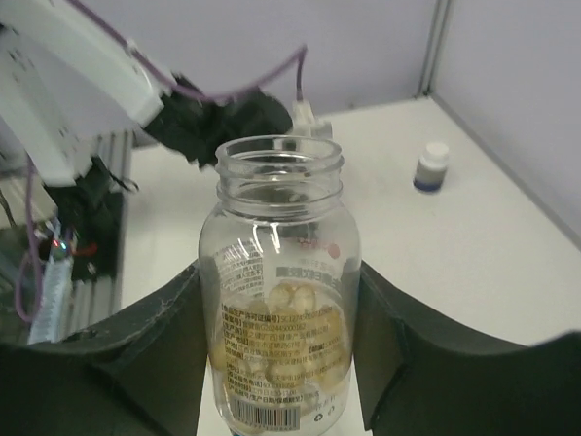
1. From the camera's point of view, is the spot at (401,364) or the spot at (374,93) farther away?
spot at (374,93)
2. From the camera's point of view, is the spot at (187,428) or the spot at (249,60) farther away?
spot at (249,60)
3. From the camera's point of view, is the spot at (172,345) or the spot at (575,223) farther away?
spot at (575,223)
4. Need depth of the spot at (78,110) from the camera. [mm] Leave out the unit.
801
5. what's the real distance the spot at (374,93) to the spot at (187,428)
[mm] Leave out the unit.
963
6. Straight-line distance, the spot at (401,364) to the spot at (78,110)? [mm] Leave out the unit.
904
